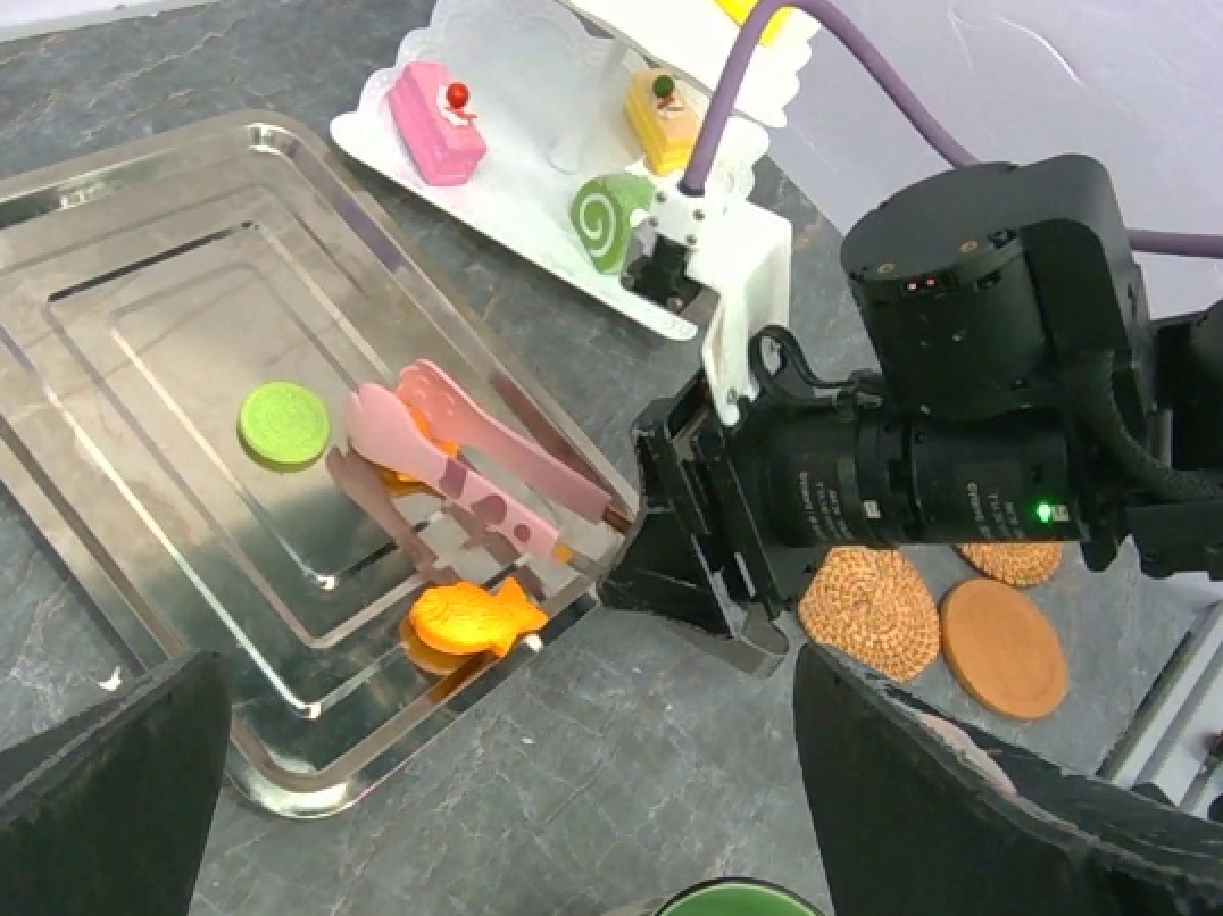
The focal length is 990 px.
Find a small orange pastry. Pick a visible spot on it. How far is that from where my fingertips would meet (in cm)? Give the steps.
Where the fingertips would meet: at (507, 671), depth ≈ 14.9 cm
Small orange pastry: at (467, 623), depth ≈ 45.0 cm
Ahead = object depth − fingertip depth = 45.0 − 14.9 = 30.1 cm
Right of the fingertips ≈ -2.2 cm
Down from the fingertips ≈ 1.6 cm
Distance = √(ahead² + right² + down²) = √(30.1² + (-2.2)² + 1.6²) = 30.2 cm
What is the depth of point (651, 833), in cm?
46.0
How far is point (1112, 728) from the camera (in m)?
0.60
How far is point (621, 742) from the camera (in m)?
0.48
